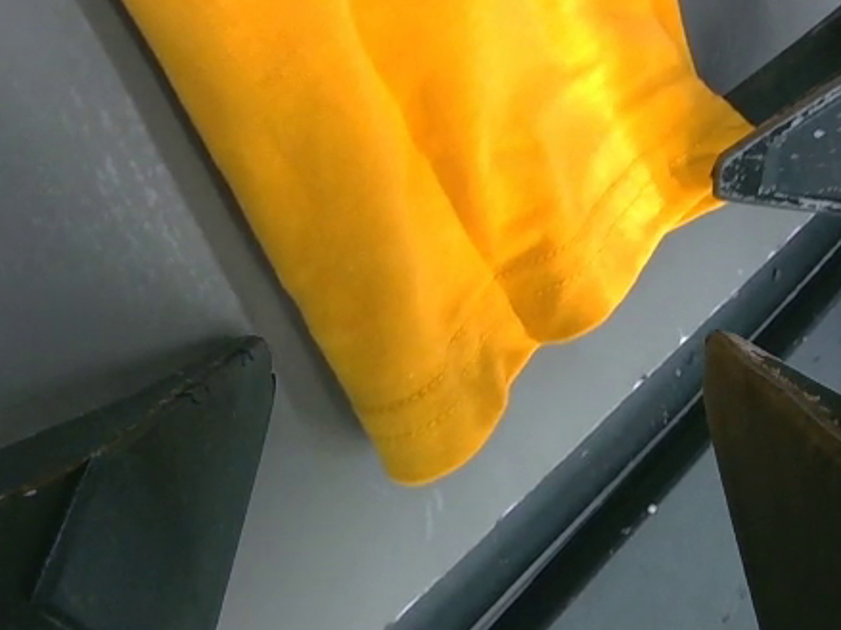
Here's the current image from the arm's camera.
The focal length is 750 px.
Distance from the claw tips to the orange-yellow t-shirt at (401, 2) is estimated at 7.2 centimetres.
